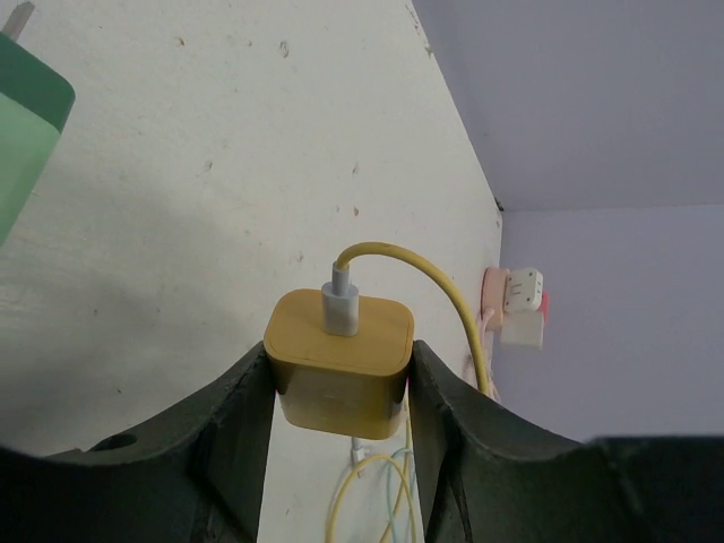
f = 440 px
The depth of the green block seen at <23, 125> is 9.7 cm.
In this image, the depth of the mustard-yellow plug seen at <339, 339> is roughly 12.5 cm.
Comparing the surface at <244, 480> and the surface at <698, 385>, the smaller distance from the camera belongs to the surface at <244, 480>.
Between the surface at <390, 121> and the surface at <705, 372>, the one that comes first in depth is the surface at <390, 121>.
The z-distance from the camera to the surface at <457, 367> is 54.8 cm.
From the lens, the surface at <527, 89> is about 50.8 cm away.
